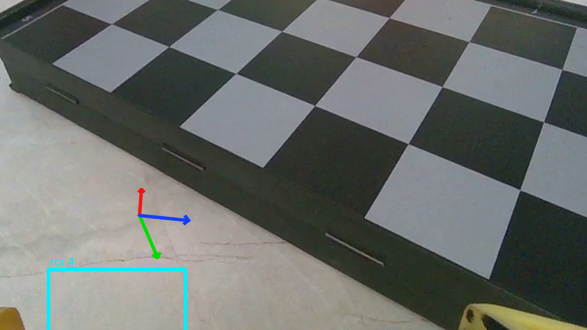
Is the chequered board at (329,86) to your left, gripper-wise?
Nope

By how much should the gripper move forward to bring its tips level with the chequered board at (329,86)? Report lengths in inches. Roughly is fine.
5 inches

